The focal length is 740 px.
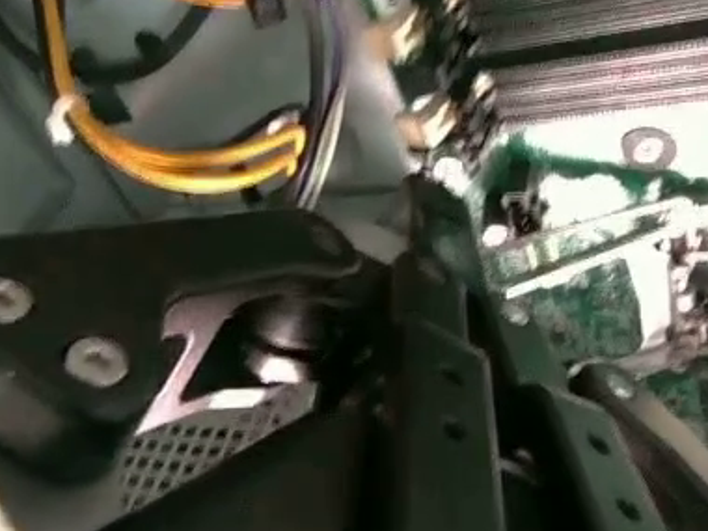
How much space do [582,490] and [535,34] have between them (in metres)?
0.093

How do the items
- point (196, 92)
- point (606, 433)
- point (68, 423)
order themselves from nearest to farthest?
point (68, 423)
point (606, 433)
point (196, 92)

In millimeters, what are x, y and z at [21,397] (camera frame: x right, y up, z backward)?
(-30, -12, -68)

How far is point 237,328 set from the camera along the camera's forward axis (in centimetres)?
11.2

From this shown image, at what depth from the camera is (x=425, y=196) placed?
136mm

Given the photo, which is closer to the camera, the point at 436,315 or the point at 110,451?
the point at 110,451

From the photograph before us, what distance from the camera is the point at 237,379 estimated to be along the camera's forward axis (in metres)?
0.108

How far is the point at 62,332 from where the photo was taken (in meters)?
0.074

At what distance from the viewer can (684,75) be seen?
5.57 inches

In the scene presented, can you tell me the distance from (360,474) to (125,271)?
3.5cm

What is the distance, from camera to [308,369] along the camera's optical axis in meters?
0.115

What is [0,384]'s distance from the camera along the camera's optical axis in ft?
0.221

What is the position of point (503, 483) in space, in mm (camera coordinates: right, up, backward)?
(17, -24, -86)

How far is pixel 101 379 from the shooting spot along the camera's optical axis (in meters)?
0.072

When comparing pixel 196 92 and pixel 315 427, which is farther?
pixel 196 92

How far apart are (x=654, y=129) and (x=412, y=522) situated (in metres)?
0.117

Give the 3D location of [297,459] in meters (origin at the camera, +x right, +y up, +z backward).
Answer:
(-0.006, -0.019, -0.075)

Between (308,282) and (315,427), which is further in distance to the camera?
(308,282)

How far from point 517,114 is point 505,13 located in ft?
0.090

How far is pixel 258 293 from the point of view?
0.337 feet

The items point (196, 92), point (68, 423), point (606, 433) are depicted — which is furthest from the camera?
point (196, 92)

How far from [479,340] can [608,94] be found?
68 mm
